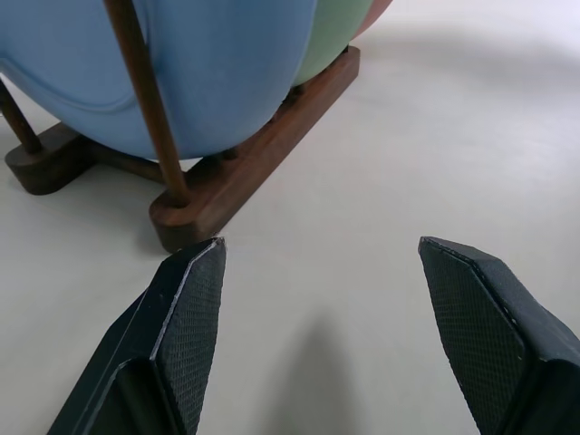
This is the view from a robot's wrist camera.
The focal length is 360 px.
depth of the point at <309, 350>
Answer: approx. 0.126 meters
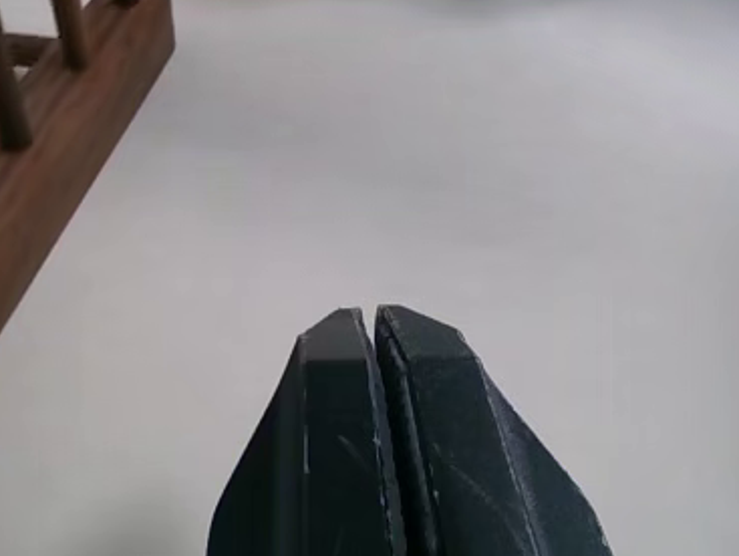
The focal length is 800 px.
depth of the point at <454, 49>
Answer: approx. 0.274 meters
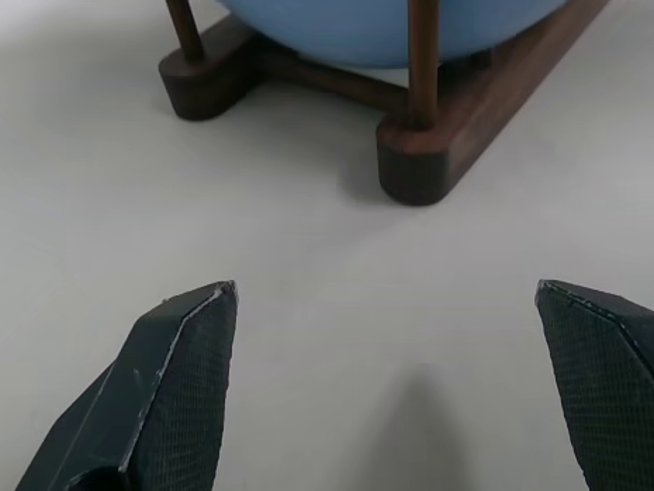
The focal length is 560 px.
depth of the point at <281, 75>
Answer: approx. 0.215 meters
